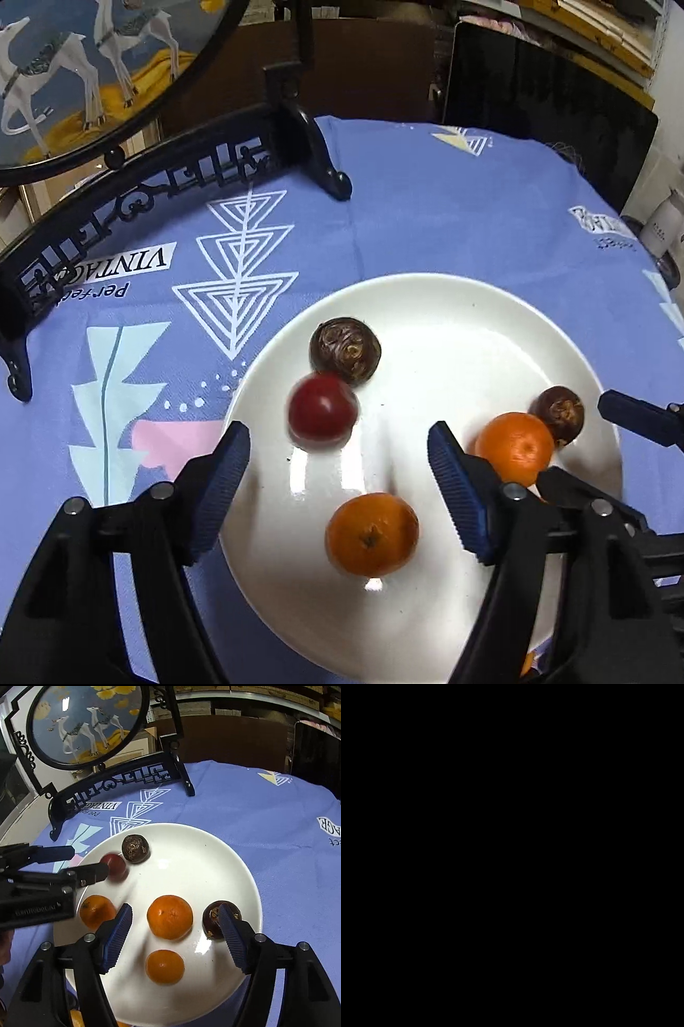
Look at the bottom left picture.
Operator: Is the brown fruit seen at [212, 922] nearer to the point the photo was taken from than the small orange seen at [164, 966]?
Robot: No.
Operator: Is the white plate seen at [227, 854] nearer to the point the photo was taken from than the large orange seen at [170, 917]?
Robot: No.
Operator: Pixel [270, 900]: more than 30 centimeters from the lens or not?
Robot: No.
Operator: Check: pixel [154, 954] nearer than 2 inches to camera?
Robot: No.
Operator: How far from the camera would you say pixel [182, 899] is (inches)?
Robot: 6.0 inches from the camera.
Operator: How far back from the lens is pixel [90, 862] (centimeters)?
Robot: Approximately 22.5 centimeters.
